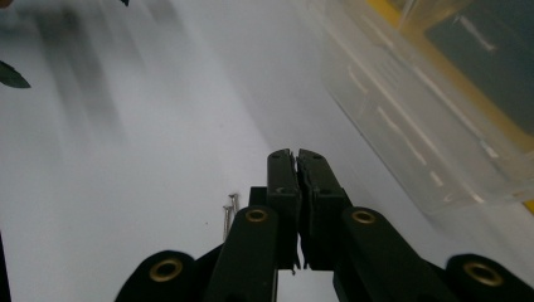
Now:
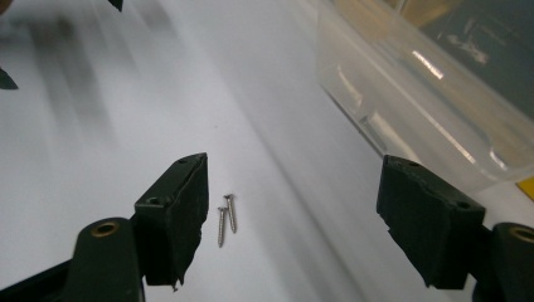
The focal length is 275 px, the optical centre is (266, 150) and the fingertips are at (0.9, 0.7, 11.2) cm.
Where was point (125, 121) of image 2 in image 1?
[133, 118]
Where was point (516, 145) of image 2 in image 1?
[513, 155]
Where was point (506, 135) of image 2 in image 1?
[503, 144]
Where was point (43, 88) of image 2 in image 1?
[52, 82]
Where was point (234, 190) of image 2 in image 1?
[239, 189]
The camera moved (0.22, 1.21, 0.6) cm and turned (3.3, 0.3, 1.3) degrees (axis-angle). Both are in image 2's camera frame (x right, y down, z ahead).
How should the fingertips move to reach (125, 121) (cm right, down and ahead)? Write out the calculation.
Match in image 1: (133, 118)
Lens distortion: small
Without the rotation = (133, 118) rotated by (-3.3, -0.3, -1.3) degrees = (131, 137)
Disparity in y = 137 - 121 = 16 px
Pixels from centre = 137 - 150 = -13 px
Depth = (focal length * move down - pixels from centre * move ahead) / disparity = (275 * 1.21 - (-13) * 0.6) / 16 = (332.75 - (-7.8)) / 16 = 340.55 / 16 = 21.3 cm
Right of the camera = (x - centre x) * depth / focal length = (125 - 266) * 21.3 / 275 = -10.9 cm
Down from the camera = (y - centre y) * depth / focal length = (121 - 150) * 21.3 / 275 = -2.2 cm
Offset = (right, down, depth) - fingertips = (-10.9, -2.2, 21.3) - (0.9, 0.7, 11.2) = (-11.8, -2.9, 10.1) cm
Between the fingers? no
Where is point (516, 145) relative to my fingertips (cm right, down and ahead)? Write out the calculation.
Match in image 1: (513, 155)
Lens distortion: small
Without the rotation = (513, 155) rotated by (-3.3, -0.3, -1.3) degrees = (511, 165)
Disparity in y = 165 - 145 = 20 px
Pixels from centre = 165 - 150 = 15 px
Depth = (focal length * move down - pixels from centre * move ahead) / disparity = (275 * 1.21 - 15 * 0.6) / 20 = (332.75 - 9) / 20 = 323.75 / 20 = 16.2 cm
Right of the camera ~ 14.9 cm
Down from the camera ~ -0.3 cm
Offset = (right, down, depth) - fingertips = (14.9, -0.3, 16.2) - (0.9, 0.7, 11.2) = (14.0, -1.0, 5.0) cm
Between the fingers? no
